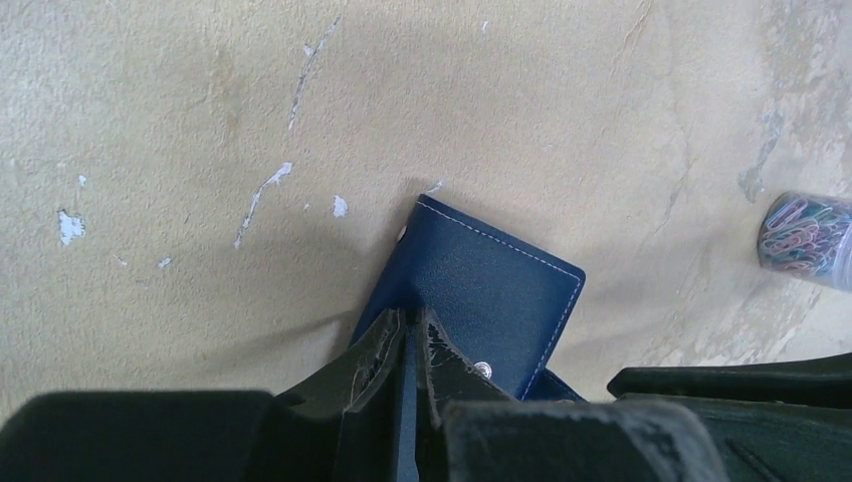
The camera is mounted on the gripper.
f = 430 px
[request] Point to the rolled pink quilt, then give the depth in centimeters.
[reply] not in view
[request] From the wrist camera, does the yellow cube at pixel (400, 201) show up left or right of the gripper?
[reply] not found
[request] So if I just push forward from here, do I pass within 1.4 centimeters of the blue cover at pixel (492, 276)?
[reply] no
